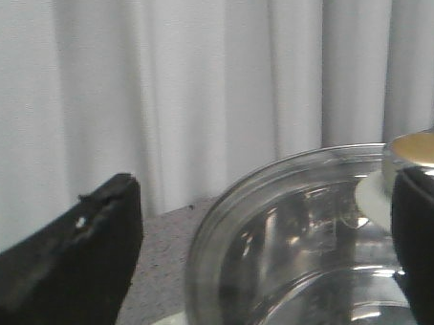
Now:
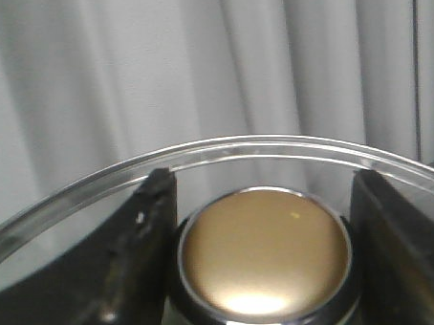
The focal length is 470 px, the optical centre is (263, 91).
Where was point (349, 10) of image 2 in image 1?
out of view
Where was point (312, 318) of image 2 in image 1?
moved
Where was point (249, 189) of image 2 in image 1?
moved
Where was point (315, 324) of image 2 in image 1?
moved
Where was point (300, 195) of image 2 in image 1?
moved
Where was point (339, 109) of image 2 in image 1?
[363, 48]
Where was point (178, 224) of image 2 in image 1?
on the gripper
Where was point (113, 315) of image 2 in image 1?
on the gripper
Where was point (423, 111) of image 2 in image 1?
out of view
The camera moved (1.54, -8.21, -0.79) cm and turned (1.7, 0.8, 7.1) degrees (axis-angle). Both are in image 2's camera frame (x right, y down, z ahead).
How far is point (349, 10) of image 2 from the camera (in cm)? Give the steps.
Match in image 1: out of view, so can't triangulate
Depth ≈ 63.0 cm
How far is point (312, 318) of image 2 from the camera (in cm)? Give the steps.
Match in image 1: it moved, so can't triangulate
Depth ≈ 8.3 cm
